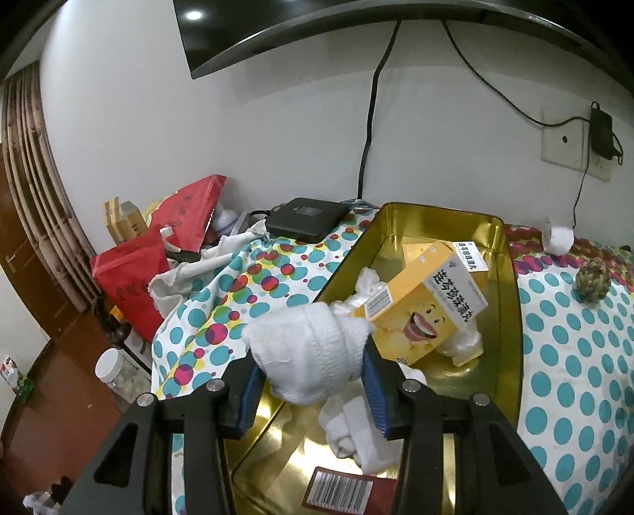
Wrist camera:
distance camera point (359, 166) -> Approximately 14.4 inches
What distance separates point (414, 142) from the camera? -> Approximately 11.9 inches
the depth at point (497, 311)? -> Approximately 7.4 inches
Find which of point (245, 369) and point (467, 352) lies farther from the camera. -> Point (467, 352)
